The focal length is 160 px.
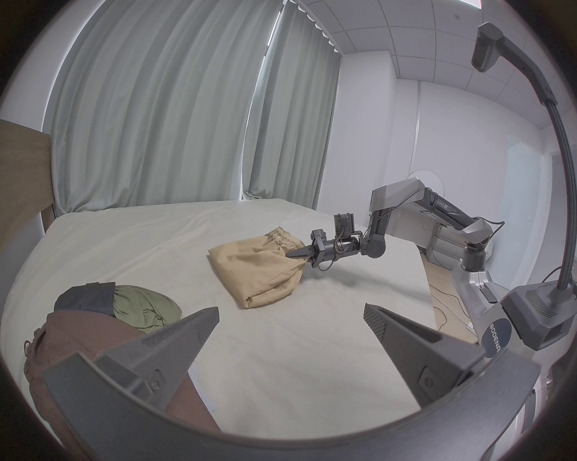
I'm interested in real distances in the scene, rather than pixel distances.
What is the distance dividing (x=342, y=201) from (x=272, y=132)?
1.36 metres

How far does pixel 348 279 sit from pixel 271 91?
1653 mm

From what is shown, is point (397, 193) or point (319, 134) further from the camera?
point (319, 134)

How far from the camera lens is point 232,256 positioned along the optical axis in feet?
1.31

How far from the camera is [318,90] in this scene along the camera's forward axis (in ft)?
5.14

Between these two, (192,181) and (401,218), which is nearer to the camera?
(192,181)

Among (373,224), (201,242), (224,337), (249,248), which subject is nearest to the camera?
(224,337)

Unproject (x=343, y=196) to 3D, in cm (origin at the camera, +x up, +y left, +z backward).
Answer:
(50.4, -80.6, -216.4)

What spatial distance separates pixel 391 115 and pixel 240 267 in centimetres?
292.7

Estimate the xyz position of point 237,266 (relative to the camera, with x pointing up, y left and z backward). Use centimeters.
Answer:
(-8.8, 12.4, -36.1)

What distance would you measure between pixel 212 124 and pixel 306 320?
1335mm

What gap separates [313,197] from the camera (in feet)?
7.62

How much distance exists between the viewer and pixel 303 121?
1.62 metres

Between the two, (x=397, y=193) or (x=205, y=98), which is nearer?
(x=397, y=193)

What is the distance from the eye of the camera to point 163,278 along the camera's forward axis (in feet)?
1.01

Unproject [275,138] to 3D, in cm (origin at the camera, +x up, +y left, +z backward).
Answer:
(92.7, 13.3, -141.8)

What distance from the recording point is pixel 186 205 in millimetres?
938

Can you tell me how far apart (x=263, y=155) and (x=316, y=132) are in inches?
39.26

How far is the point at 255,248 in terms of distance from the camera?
45.4 centimetres

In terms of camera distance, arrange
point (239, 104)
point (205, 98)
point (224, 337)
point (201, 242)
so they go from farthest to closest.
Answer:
point (239, 104)
point (205, 98)
point (201, 242)
point (224, 337)

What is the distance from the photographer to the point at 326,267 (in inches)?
20.13

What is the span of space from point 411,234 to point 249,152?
8.722 ft

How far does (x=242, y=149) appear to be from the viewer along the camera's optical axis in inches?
49.03
